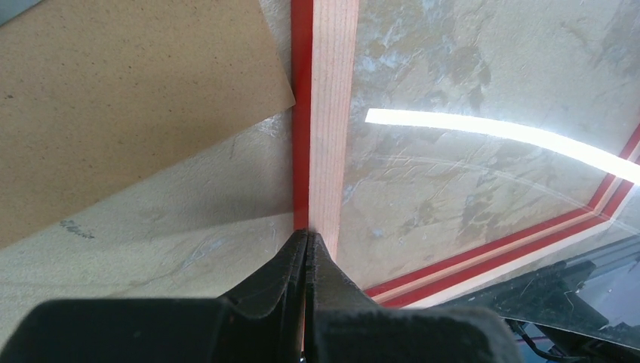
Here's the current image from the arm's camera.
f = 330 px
Compare the spot at column 515, row 91 with the spot at column 35, row 57: which one is closer to the camera?
the spot at column 35, row 57
Depth reading at the spot at column 607, row 242, in millimeters?
about 431 millimetres
The spot at column 472, row 193 or the spot at column 488, row 91: which one is farther away from the camera?
the spot at column 472, row 193
depth check: the spot at column 127, row 241 vs the spot at column 457, row 287, which is farther
the spot at column 457, row 287
